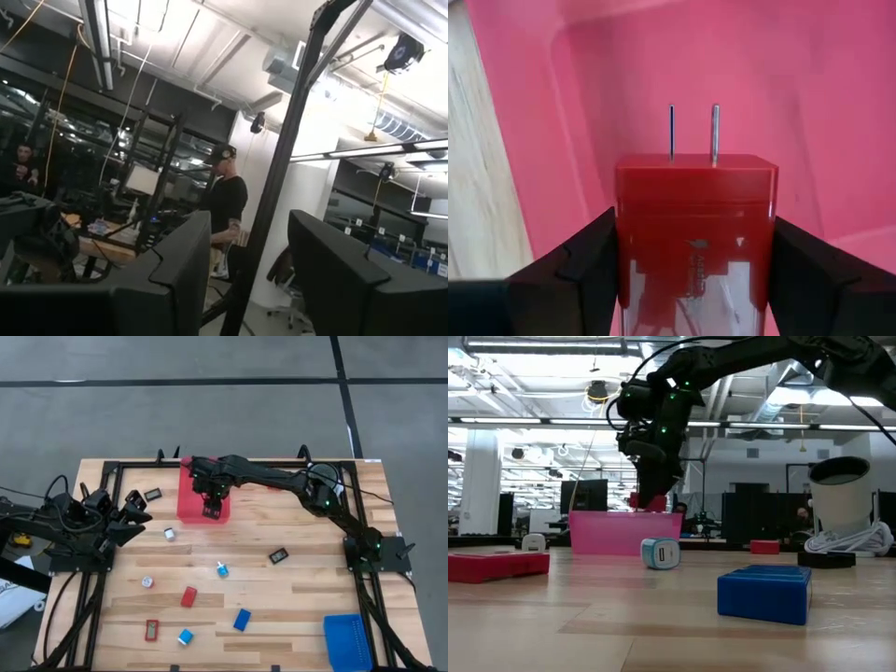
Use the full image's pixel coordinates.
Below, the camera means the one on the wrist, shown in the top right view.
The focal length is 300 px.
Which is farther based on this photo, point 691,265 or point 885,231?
point 885,231

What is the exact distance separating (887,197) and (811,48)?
0.10 metres

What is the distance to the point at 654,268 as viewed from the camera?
84 millimetres

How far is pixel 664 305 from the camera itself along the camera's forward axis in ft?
0.28

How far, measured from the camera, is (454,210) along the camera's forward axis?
17.6 centimetres

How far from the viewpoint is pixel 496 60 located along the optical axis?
0.568ft

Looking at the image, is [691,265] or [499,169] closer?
[691,265]

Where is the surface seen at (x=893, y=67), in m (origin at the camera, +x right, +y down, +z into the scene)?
(0.135, -0.061, 0.188)

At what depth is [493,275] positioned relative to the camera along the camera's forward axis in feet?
0.59

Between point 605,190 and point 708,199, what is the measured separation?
0.11 meters

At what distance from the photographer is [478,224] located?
0.584ft

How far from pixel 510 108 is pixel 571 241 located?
13.3 centimetres

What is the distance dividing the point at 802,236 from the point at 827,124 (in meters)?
0.13

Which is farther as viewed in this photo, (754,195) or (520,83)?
(520,83)

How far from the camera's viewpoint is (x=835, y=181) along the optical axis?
19.1 centimetres

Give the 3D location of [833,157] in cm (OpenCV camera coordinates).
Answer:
(9.9, -0.7, 18.9)

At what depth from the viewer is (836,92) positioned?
0.19 meters
